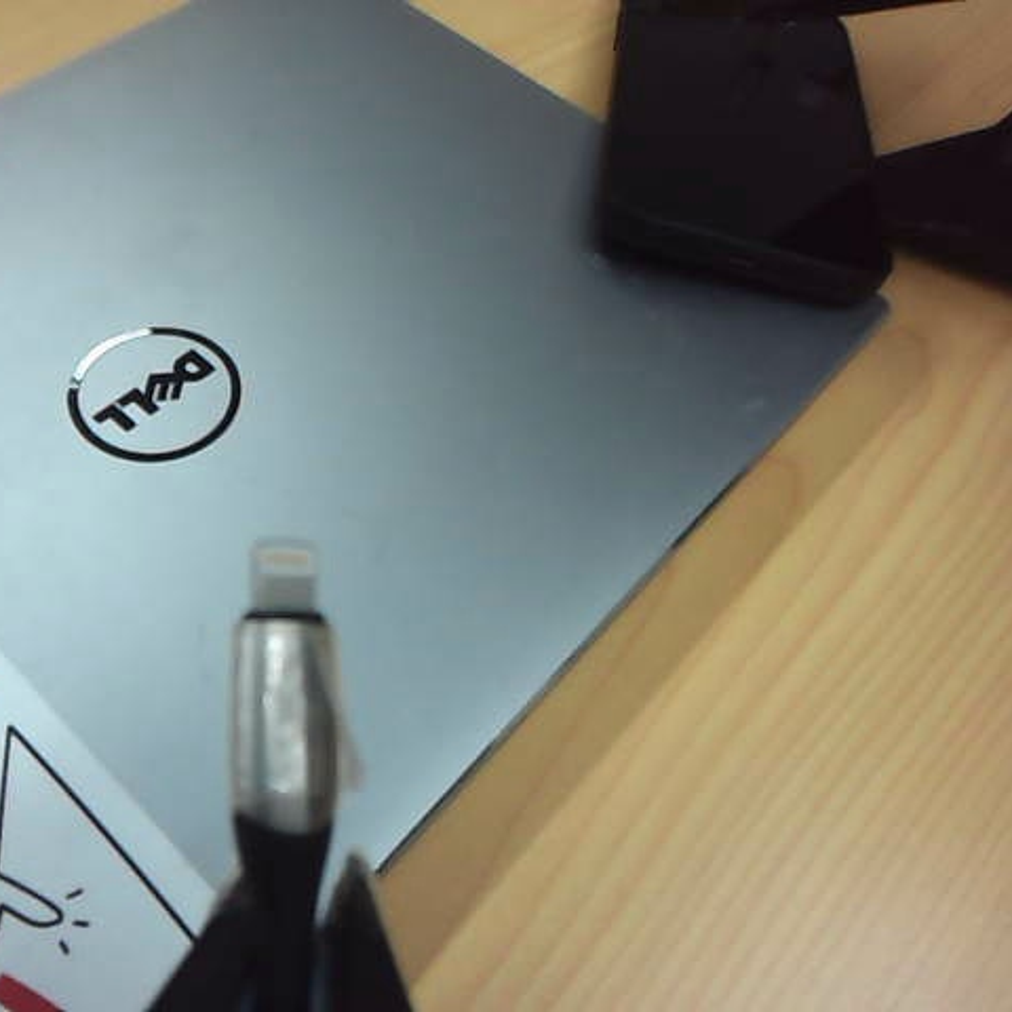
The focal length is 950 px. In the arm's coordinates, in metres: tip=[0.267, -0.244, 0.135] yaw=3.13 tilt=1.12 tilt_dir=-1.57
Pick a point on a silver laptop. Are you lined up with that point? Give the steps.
Silver laptop: pixel (245, 279)
Spot straight below the gripper: (299, 892)
Offset right in the image ≈ -0.033 m
Offset up in the image ≈ 0.168 m
Image right, in the arm's axes = (cos(yaw), sin(yaw)) = (cos(3.13), sin(3.13)) = (-1.000, 0.012)
Image up, in the arm's axes = (-sin(yaw), cos(yaw)) = (-0.012, -1.000)
Move = offset right × image right + offset up × image up = -0.033 × (-1.000, 0.012) + 0.168 × (-0.012, -1.000) = (0.031, -0.168) m
Target = tip + move = (0.267, -0.244) + (0.031, -0.168) = (0.298, -0.412) m
Length of the move = √(0.031² + (-0.168)²) = 0.171 m
Lined up (within 0.02 m)? 0.171 ≥ 0.02, so no
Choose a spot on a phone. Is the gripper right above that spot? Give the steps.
Phone: pixel (738, 159)
Spot straight below the gripper: (299, 892)
Offset right in the image ≈ 0.102 m
Offset up in the image ≈ 0.214 m
Image right, in the arm's axes = (cos(yaw), sin(yaw)) = (cos(3.13), sin(3.13)) = (-1.000, 0.012)
Image up, in the arm's axes = (-sin(yaw), cos(yaw)) = (-0.012, -1.000)
Move = offset right × image right + offset up × image up = 0.102 × (-1.000, 0.012) + 0.214 × (-0.012, -1.000) = (-0.105, -0.213) m
Target = tip + move = (0.267, -0.244) + (-0.105, -0.213) = (0.162, -0.457) m
Length of the move = √((-0.105)² + (-0.213)²) = 0.237 m
Lined up (within 0.02 m)? 0.237 ≥ 0.02, so no
